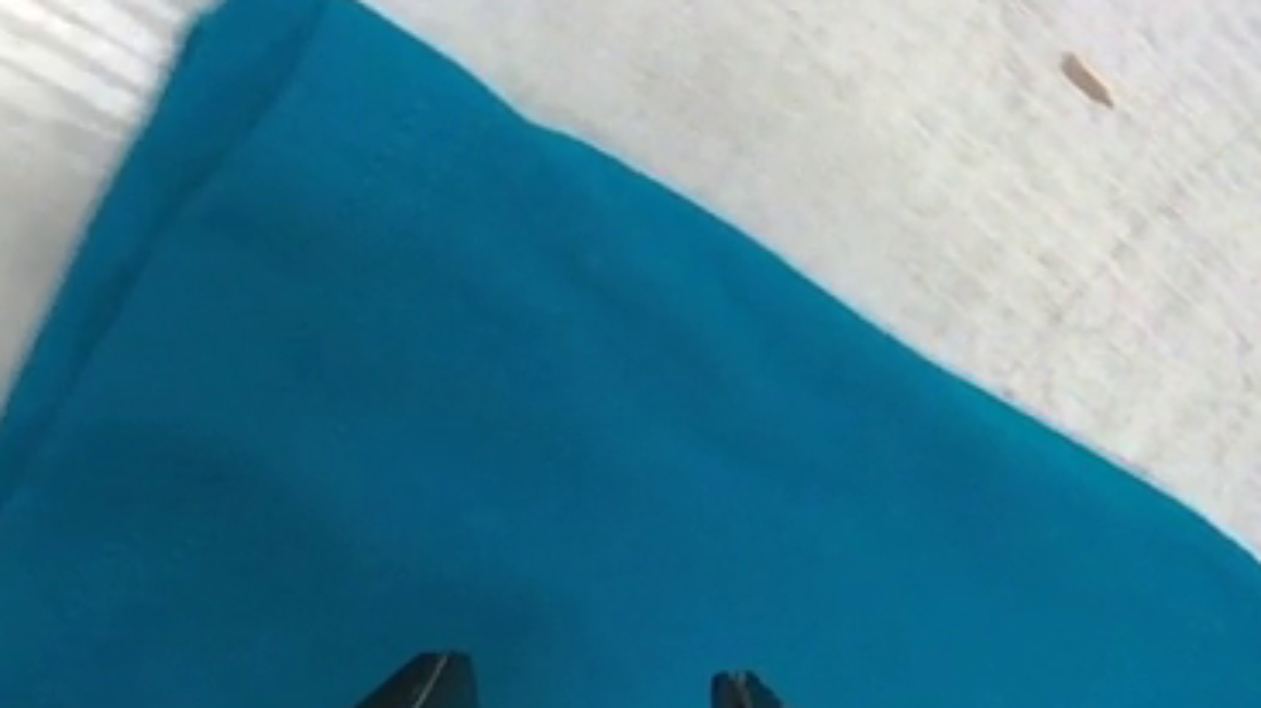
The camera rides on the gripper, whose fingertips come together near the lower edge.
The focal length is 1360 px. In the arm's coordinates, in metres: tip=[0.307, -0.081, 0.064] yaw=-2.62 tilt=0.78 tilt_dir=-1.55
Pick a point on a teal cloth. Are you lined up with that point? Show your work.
Teal cloth: at (389, 379)
Where the gripper would land if lowered vertically: (452, 590)
Offset right in the picture ≈ -0.008 m
Offset up in the picture ≈ 0.030 m
Picture right, in the arm's axes = (cos(yaw), sin(yaw)) = (cos(-2.62), sin(-2.62)) = (-0.867, -0.498)
Picture up, in the arm's axes = (-sin(yaw), cos(yaw)) = (0.498, -0.867)
Move = offset right * picture right + offset up * picture up = -0.008 * (-0.867, -0.498) + 0.030 * (0.498, -0.867) = (0.022, -0.022) m
Goal = tip + move = (0.307, -0.081) + (0.022, -0.022) = (0.329, -0.103) m
Length of the move = sqrt(0.022^2 + (-0.022)^2) = 0.031 m
Lined up (within 0.02 m)? 0.031 >= 0.02, so no
